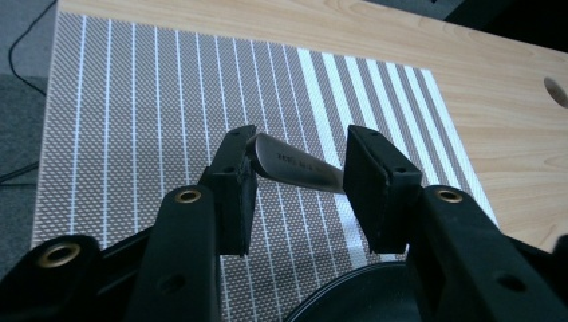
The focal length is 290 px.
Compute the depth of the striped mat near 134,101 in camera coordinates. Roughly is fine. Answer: 0.16m
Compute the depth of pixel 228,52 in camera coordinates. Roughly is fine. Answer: 0.20m
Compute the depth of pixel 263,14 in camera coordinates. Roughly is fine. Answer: 0.23m
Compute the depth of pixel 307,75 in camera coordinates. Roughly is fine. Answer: 0.22m
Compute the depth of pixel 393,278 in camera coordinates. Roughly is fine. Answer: 0.15m
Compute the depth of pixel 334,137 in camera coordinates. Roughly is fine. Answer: 0.21m
